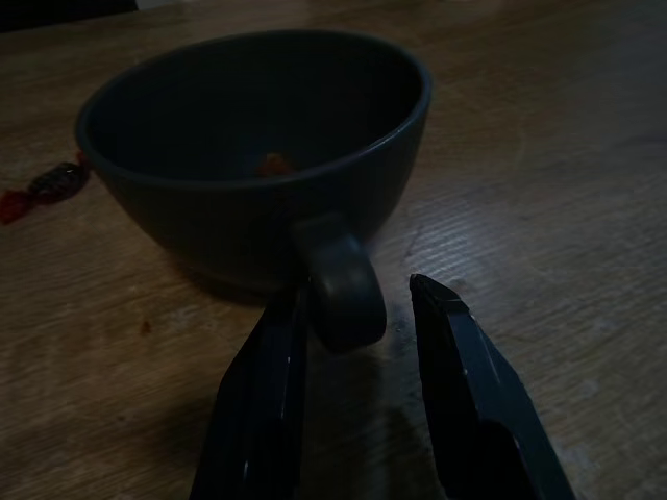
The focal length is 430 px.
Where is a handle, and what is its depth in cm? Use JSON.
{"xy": [339, 286], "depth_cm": 9.1}
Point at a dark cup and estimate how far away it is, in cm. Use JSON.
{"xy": [250, 146], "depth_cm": 17.7}
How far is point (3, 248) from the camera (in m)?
0.18
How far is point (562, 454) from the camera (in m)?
0.11
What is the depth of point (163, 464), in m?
0.11
